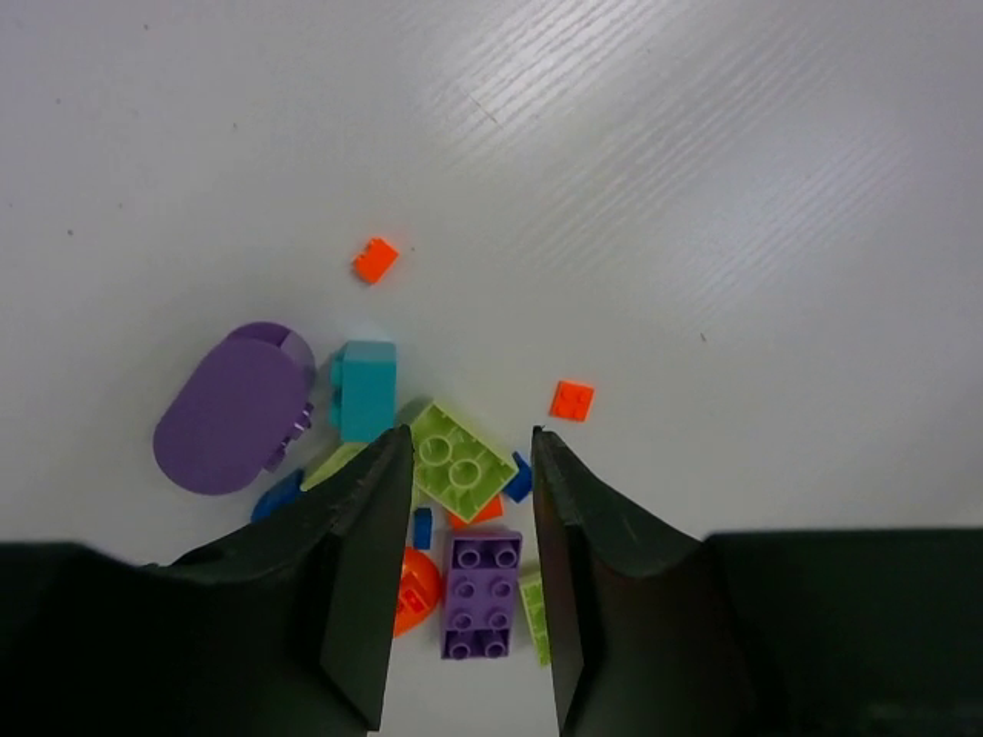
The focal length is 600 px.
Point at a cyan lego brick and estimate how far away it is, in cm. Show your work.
Position in the image: (363, 367)
Opposite edges: (335, 391), (395, 391)
Apparent size = 395 - 335 = 60 px
True size ≈ 2.2 cm
Depth = focal length * true size / apparent size = 600 * 2.2 / 60 = 22.0 cm
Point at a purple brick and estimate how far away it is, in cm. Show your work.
Position in the image: (483, 559)
Opposite edges: (445, 592), (515, 598)
Apparent size = sqrt((515 - 445)^2 + (598 - 592)^2) = 70 px
True size ≈ 3.1 cm
Depth = focal length * true size / apparent size = 600 * 3.1 / 70 = 26.6 cm
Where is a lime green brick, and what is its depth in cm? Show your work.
Position in the image: (458, 469)
Opposite edges: (428, 495), (474, 433)
Apparent size = sqrt((474 - 428)^2 + (495 - 433)^2) = 77 px
True size ≈ 3.1 cm
Depth = focal length * true size / apparent size = 600 * 3.1 / 77 = 24.2 cm
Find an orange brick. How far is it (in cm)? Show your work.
Position in the image: (572, 399)
Opposite edges: (555, 396), (591, 405)
Apparent size = sqrt((591 - 555)^2 + (405 - 396)^2) = 37 px
True size ≈ 1.7 cm
Depth = focal length * true size / apparent size = 600 * 1.7 / 37 = 27.6 cm
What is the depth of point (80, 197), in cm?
21.1
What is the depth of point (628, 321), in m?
0.260
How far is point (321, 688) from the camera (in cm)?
7.5
